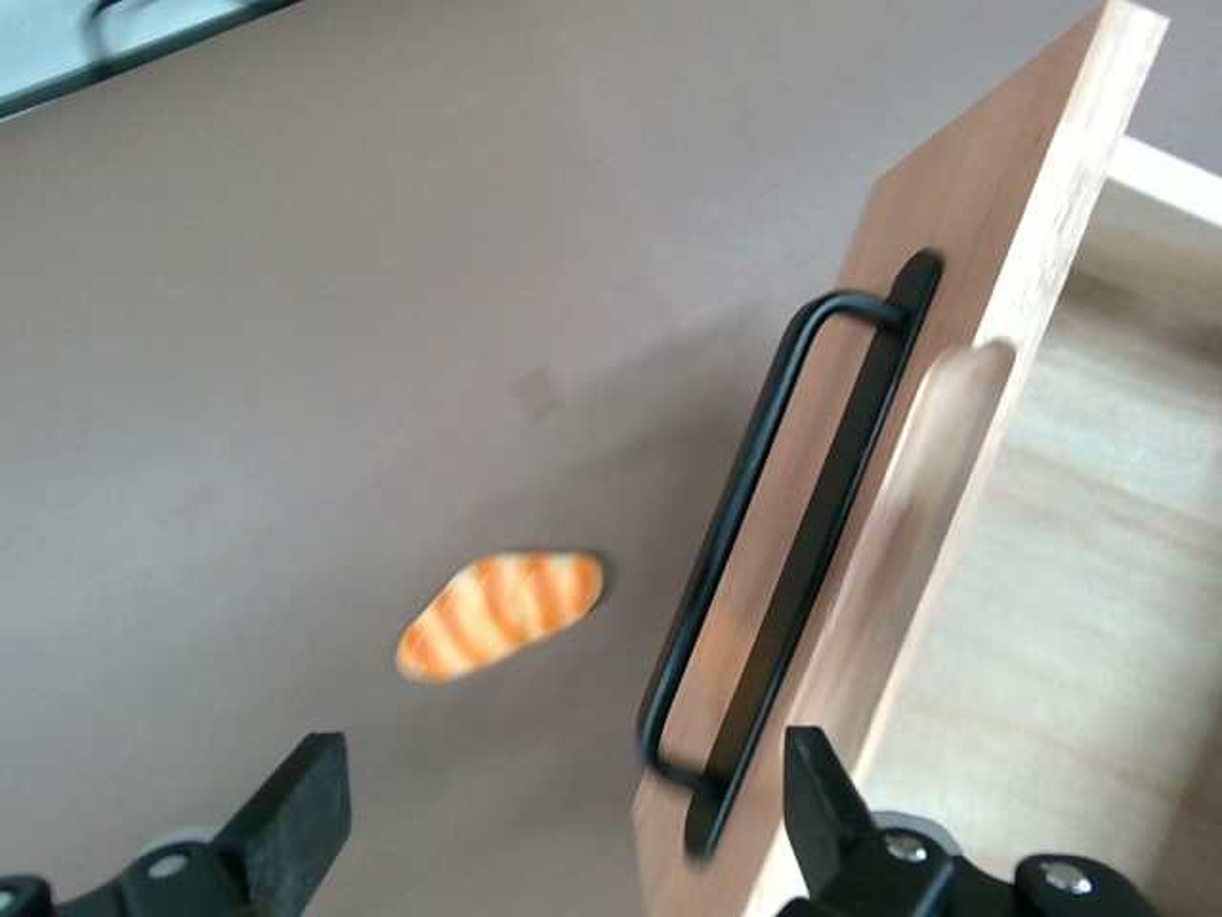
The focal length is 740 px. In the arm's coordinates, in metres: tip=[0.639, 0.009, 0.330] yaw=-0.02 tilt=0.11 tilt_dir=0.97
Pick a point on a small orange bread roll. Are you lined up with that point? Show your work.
Small orange bread roll: pixel (503, 602)
Going straight down, the gripper lands at: (565, 513)
Offset right in the image ≈ -0.039 m
Offset up in the image ≈ -0.050 m
Image right, in the arm's axes = (cos(yaw), sin(yaw)) = (cos(-0.02), sin(-0.02)) = (1.000, -0.020)
Image up, in the arm's axes = (-sin(yaw), cos(yaw)) = (0.020, 1.000)
Move = offset right · image right + offset up · image up = -0.039 · (1.000, -0.020) + (-0.050) · (0.020, 1.000) = (-0.040, -0.049) m
Target = tip + move = (0.639, 0.009) + (-0.040, -0.049) = (0.599, -0.040) m
Distance to move = √((-0.040)² + (-0.049)²) = 0.063 m
Lined up (within 0.02 m)? 0.063 ≥ 0.02, so no
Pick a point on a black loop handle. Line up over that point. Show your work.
Black loop handle: pixel (898, 314)
Going straight down, the gripper lands at: (565, 513)
Offset right in the image ≈ 0.089 m
Offset up in the image ≈ 0.089 m
Image right, in the arm's axes = (cos(yaw), sin(yaw)) = (cos(-0.02), sin(-0.02)) = (1.000, -0.020)
Image up, in the arm's axes = (-sin(yaw), cos(yaw)) = (0.020, 1.000)
Move = offset right · image right + offset up · image up = 0.089 · (1.000, -0.020) + 0.089 · (0.020, 1.000) = (0.091, 0.087) m
Target = tip + move = (0.639, 0.009) + (0.091, 0.087) = (0.730, 0.096) m
Distance to move = √(0.091² + 0.087²) = 0.126 m
Lined up before the move (within 0.02 m)? 0.126 ≥ 0.02, so no
